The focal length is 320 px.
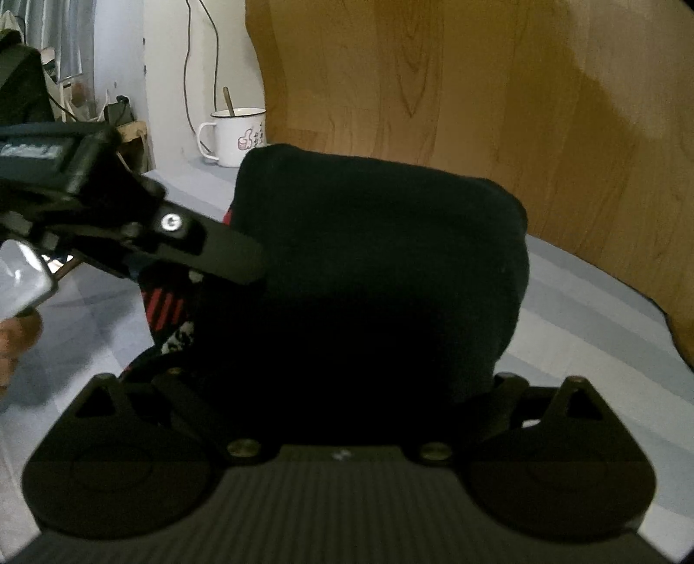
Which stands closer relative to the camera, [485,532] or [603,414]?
[485,532]

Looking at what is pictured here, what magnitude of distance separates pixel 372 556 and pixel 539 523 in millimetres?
27

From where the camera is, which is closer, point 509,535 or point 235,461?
point 509,535

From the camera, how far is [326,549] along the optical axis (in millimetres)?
35

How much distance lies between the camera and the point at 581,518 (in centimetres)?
3.3

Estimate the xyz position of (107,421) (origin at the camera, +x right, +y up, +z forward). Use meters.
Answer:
(-0.055, -0.030, 0.054)

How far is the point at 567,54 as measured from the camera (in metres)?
0.199

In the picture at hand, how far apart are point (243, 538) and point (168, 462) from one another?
2.3cm

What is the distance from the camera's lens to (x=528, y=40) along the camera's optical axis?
0.704 ft

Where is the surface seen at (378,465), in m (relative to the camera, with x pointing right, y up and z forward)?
(0.005, -0.032, 0.053)

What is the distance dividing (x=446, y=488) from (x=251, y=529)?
0.108ft

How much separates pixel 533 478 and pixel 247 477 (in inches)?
2.03

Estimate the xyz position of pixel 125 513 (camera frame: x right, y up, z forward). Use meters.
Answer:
(-0.037, -0.036, 0.034)

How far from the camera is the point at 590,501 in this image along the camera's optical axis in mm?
35

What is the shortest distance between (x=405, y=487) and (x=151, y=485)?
0.045 m

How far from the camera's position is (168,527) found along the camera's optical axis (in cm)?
3.4

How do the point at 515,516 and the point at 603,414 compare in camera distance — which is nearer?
the point at 515,516

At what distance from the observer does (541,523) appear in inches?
1.36

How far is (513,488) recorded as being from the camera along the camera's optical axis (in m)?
0.044

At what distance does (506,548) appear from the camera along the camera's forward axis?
0.032 metres
